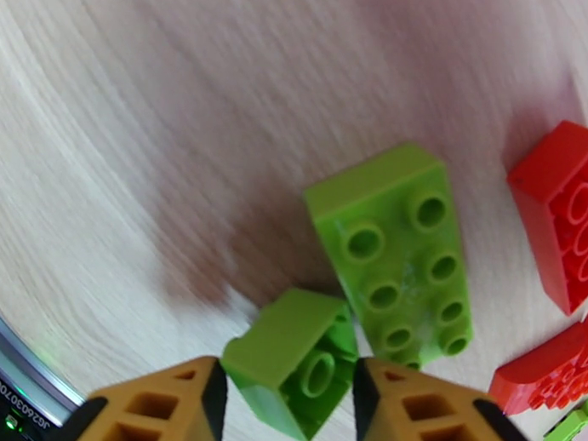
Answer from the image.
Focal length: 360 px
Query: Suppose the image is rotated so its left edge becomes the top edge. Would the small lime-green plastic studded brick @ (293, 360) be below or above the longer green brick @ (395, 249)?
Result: above
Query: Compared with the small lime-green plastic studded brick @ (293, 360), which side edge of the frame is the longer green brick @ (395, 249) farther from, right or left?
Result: left
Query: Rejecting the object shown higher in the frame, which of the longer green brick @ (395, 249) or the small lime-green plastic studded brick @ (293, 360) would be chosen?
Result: the small lime-green plastic studded brick
